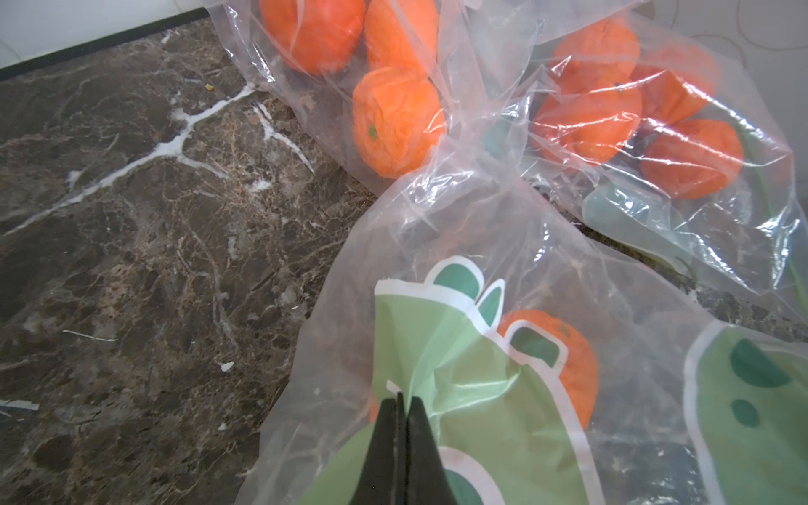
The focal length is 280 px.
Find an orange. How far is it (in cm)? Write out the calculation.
Pixel: (400, 121)
Edges: (354, 134), (440, 106)
Size in pixels = sqrt((440 - 354)^2 + (134 - 106)^2) = 90 px
True size: about 6.0 cm
Depth = focal length * true size / size in pixels = 280 * 6.0 / 90 = 18.7 cm
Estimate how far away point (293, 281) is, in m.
0.196
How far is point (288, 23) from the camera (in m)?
0.180
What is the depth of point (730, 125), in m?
0.247
